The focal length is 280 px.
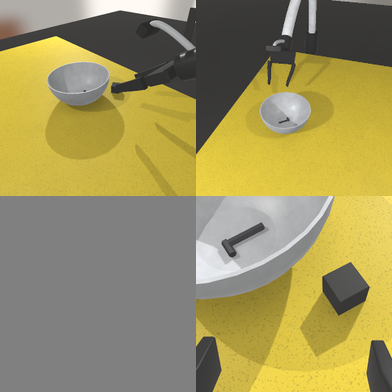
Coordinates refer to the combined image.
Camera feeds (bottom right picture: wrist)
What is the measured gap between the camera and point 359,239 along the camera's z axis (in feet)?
0.900

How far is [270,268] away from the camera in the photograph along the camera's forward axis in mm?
179

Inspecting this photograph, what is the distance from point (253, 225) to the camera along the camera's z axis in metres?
0.289

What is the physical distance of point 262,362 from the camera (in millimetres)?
229

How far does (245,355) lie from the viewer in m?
0.233

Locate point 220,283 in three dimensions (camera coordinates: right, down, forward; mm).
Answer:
(-44, -7, 171)

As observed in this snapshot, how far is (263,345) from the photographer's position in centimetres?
23.5

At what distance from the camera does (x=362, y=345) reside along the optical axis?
0.227 metres

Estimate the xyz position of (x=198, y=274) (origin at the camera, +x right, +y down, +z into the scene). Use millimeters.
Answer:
(-89, -18, 263)

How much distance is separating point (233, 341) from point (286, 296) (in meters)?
0.060

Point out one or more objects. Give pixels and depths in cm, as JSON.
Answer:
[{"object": "cube", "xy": [345, 288], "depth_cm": 22.0}, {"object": "hex key", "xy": [240, 238], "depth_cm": 27.7}, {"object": "bowl", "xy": [198, 227], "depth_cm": 29.4}]

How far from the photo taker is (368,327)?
23.3 centimetres
